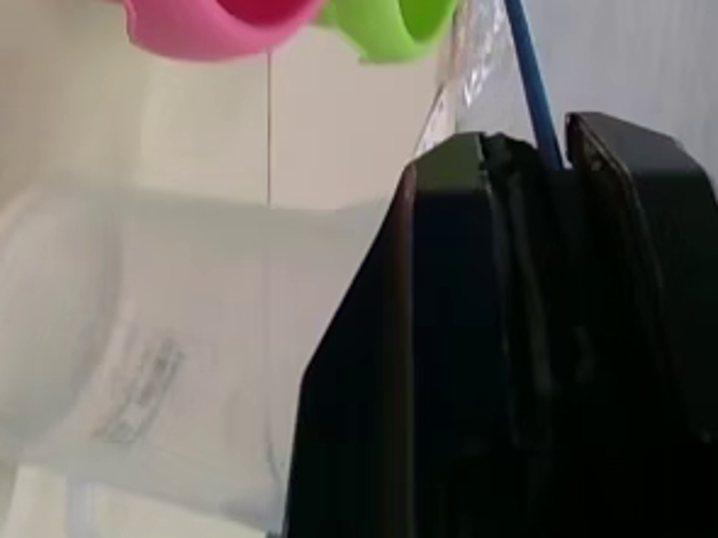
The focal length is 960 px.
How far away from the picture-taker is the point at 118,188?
27.1 centimetres

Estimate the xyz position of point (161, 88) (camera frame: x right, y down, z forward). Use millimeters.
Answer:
(-66, -61, 323)

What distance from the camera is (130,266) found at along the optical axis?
0.816 ft

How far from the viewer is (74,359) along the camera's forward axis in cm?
25.0

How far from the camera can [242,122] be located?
0.386 metres

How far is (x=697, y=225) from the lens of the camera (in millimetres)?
66

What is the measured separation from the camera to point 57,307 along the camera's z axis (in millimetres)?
253

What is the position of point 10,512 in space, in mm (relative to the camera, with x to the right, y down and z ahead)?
(-102, 71, 301)

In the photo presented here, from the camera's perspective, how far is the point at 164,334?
0.794ft

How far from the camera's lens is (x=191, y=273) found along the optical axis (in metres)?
0.244

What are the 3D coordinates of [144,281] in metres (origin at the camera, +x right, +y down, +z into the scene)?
(-0.053, 0.002, 0.246)

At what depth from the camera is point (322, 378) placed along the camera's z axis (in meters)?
0.069
